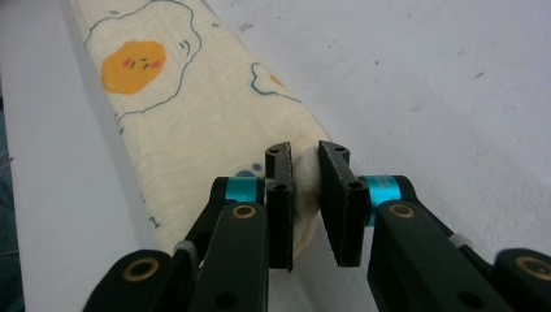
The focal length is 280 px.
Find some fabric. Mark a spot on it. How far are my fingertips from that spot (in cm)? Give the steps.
Where the fingertips would meet: at (297, 172), depth ≈ 11.2 cm
Fabric: at (205, 108), depth ≈ 12.9 cm
Forward = object depth - fingertip depth = 12.9 - 11.2 = 1.7 cm
Right of the fingertips ≈ -4.1 cm
Down from the fingertips ≈ -2.8 cm
Straight-line distance = √(forward² + right² + down²) = √(1.7² + (-4.1)² + (-2.8)²) = 5.2 cm
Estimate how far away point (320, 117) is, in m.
0.13
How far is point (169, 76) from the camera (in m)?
0.15
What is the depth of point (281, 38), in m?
0.16
